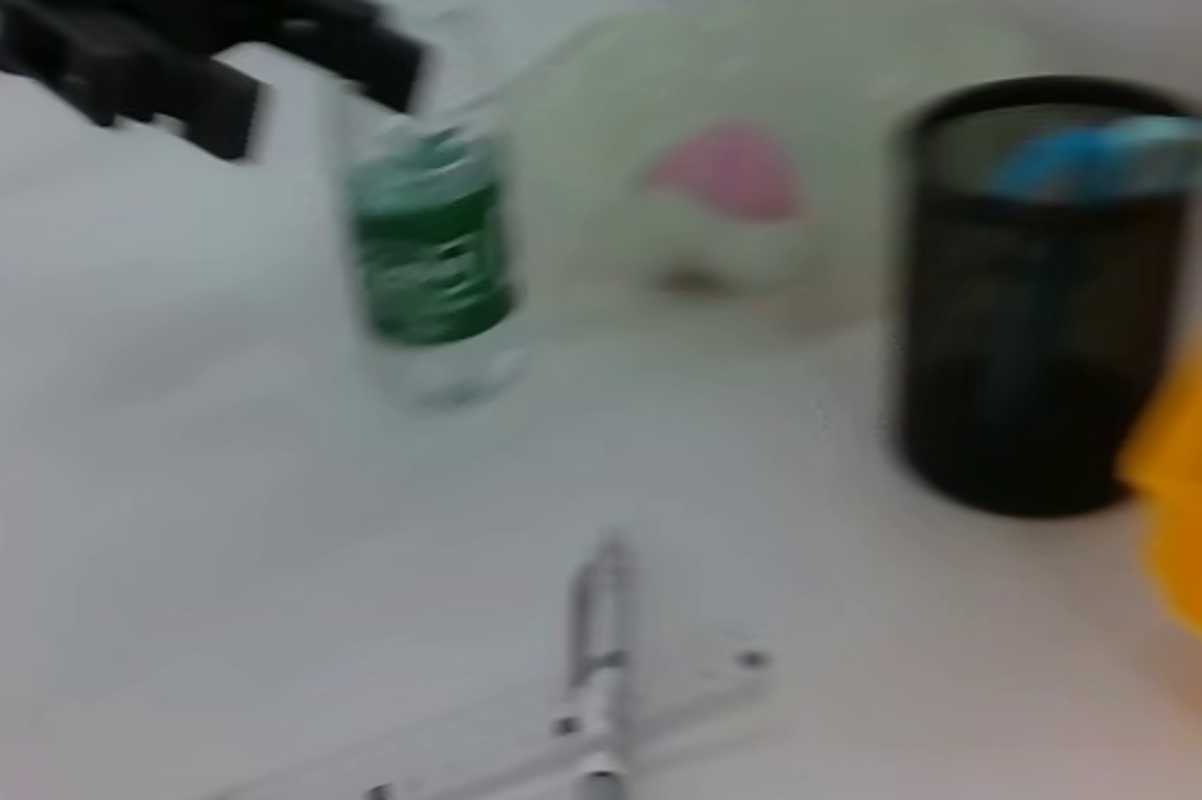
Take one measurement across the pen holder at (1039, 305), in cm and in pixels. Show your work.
Real size ≈ 12.9 cm
Opposite edges: (1035, 518), (1051, 78)
Size in pixels = √((1051 − 1035)² + (518 − 78)²) = 440 px
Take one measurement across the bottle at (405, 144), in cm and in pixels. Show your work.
Real size ≈ 5.4 cm
Opposite edges: (339, 151), (500, 135)
Size in pixels = √((500 − 339)² + (151 − 135)²) = 162 px
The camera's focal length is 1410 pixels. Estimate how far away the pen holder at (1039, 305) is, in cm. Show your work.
Depth = focal length × real size ÷ size in pixels = 1410 × 12.9 ÷ 440 = 41.3 cm
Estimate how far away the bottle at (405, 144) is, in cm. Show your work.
Depth = focal length × real size ÷ size in pixels = 1410 × 5.4 ÷ 162 = 47.0 cm
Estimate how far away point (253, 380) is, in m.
0.541
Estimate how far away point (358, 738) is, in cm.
38.0
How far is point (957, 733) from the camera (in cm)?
35.2
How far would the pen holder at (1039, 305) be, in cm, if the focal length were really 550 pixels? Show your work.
Depth = focal length × real size ÷ size in pixels = 550 × 12.9 ÷ 440 = 16.1 cm
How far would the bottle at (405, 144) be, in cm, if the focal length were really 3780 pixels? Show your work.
Depth = focal length × real size ÷ size in pixels = 3780 × 5.4 ÷ 162 = 126.0 cm
